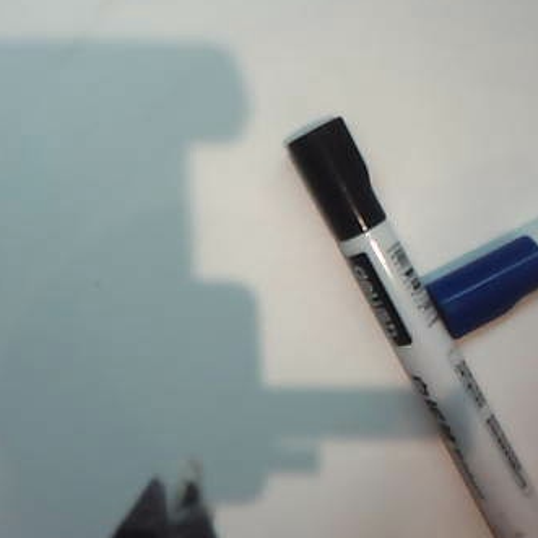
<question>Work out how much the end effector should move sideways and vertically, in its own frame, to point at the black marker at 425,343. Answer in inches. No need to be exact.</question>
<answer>Right by 2 in, down by 2 in.</answer>
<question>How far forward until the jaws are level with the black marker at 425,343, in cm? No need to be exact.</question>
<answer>9 cm.</answer>
